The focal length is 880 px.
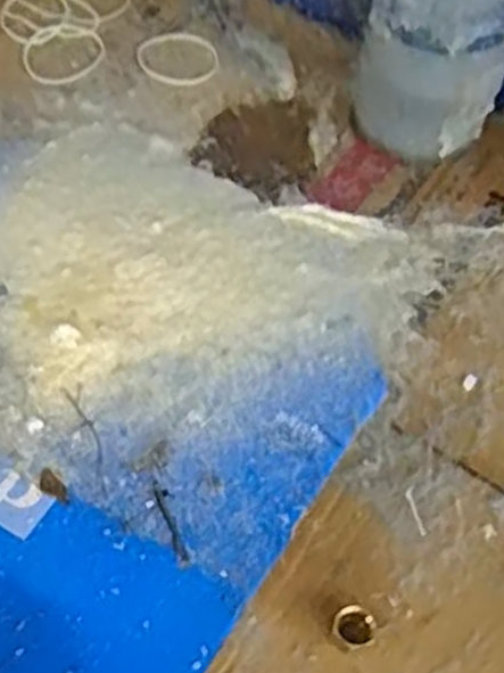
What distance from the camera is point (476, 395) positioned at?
0.481 m

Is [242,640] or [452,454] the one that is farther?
[452,454]

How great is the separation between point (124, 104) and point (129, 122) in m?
0.017

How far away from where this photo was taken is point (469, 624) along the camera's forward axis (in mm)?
406

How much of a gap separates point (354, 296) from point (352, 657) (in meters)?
0.203

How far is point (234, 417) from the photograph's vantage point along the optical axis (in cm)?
45.2

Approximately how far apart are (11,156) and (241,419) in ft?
0.734

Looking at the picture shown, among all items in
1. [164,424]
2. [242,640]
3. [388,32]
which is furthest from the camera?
[388,32]

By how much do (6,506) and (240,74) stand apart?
0.332m

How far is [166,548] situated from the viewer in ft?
1.336

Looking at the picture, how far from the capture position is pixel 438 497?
44.1cm

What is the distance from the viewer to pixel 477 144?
593 mm

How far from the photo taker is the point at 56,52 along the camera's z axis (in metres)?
0.604

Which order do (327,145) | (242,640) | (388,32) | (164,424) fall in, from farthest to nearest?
1. (327,145)
2. (388,32)
3. (164,424)
4. (242,640)

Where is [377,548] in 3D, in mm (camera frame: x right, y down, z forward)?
(60, 102, 422)

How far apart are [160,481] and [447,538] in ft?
0.466

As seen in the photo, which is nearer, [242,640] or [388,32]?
[242,640]

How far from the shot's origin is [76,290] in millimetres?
485

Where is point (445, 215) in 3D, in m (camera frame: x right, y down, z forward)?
(0.112, -0.067, 0.557)

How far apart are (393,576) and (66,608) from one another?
6.12 inches

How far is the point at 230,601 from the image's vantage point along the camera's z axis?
39.2cm

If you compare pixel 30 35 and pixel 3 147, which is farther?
pixel 30 35

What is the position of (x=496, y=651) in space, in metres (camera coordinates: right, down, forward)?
(0.113, 0.145, 0.400)
